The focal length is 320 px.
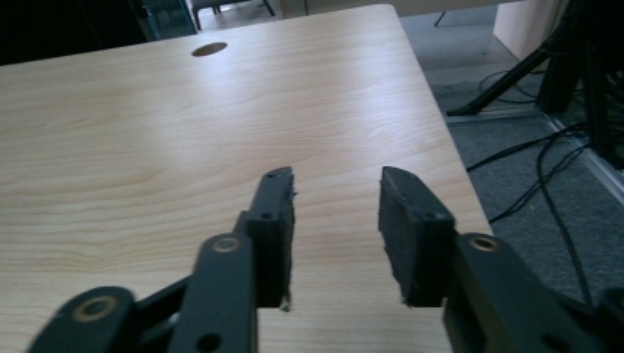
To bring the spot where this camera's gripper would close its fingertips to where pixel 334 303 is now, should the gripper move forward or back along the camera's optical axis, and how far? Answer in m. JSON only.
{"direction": "forward", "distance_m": 0.023}

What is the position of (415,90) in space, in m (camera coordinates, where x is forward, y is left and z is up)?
(0.257, -0.084, 0.069)

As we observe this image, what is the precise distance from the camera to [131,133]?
0.935 ft

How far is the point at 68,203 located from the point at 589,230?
3.650 feet

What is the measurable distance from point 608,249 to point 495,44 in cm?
133.7

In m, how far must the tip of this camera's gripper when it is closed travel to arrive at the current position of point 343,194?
0.071

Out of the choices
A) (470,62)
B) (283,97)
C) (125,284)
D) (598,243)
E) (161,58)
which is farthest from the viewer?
(470,62)

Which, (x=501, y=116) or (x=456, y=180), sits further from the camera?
(x=501, y=116)

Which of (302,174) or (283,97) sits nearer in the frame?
(302,174)

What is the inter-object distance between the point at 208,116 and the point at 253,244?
23.5 cm

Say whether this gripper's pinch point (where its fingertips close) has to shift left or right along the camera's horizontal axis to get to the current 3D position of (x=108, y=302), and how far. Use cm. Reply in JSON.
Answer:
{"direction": "left", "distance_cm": 4.5}

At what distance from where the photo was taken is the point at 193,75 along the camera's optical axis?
0.369m

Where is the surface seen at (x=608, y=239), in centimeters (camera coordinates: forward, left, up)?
(81.9, -76.5, -16.2)

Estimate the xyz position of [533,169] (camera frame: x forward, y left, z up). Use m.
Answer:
(1.038, -0.725, 0.020)

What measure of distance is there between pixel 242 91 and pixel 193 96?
0.175 ft

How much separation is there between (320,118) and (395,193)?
17.2 centimetres

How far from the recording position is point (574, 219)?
87.8cm

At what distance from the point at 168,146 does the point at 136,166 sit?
29 mm

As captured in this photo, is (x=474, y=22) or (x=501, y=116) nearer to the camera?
(x=501, y=116)

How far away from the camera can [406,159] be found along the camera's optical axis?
0.643 ft

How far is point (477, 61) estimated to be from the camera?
163.5 centimetres

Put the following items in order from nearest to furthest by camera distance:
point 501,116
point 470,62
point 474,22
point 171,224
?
point 171,224 → point 501,116 → point 470,62 → point 474,22

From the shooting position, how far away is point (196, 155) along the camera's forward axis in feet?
0.784

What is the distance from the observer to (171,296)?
68 mm

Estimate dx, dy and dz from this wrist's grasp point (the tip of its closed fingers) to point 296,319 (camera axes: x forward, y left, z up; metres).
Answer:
(0.021, 0.015, -0.053)

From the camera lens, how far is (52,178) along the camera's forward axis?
9.84 inches

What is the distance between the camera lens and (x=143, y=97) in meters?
0.344
